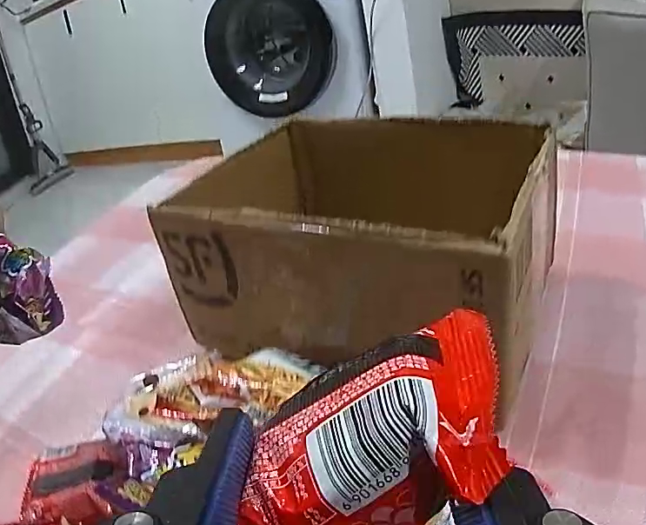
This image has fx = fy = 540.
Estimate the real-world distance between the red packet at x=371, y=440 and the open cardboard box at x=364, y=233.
15.9 cm

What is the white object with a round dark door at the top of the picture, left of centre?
A front-loading washing machine

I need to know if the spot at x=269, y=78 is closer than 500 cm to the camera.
yes

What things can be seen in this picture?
Cardboard box, snack packets, gripper, checked tablecloth, washing machine, patterned cushion, floor cleaning tool

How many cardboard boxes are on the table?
One

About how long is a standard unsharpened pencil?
About 19 cm

